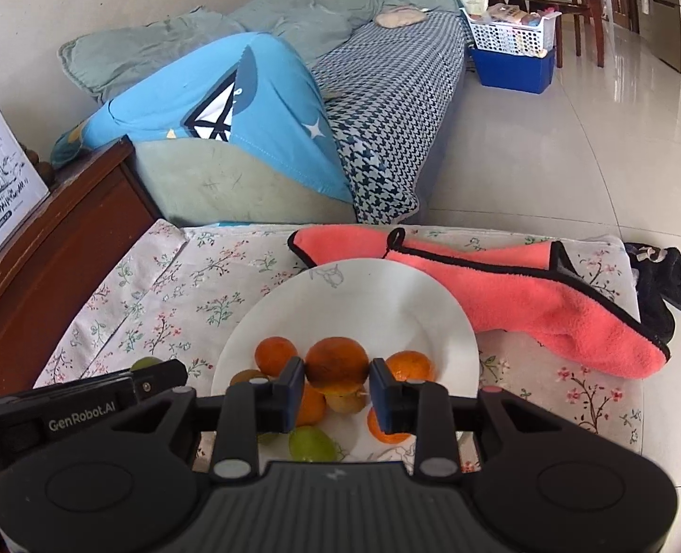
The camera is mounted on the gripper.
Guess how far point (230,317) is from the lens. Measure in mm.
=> Approx. 338 mm.
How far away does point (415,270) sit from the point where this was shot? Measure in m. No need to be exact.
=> Approx. 0.27 m.
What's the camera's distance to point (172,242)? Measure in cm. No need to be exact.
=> Approx. 46 cm.
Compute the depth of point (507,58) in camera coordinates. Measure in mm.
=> Approx. 1203 mm.
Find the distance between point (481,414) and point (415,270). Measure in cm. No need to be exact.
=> Approx. 19 cm.
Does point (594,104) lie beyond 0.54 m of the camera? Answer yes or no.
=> Yes.
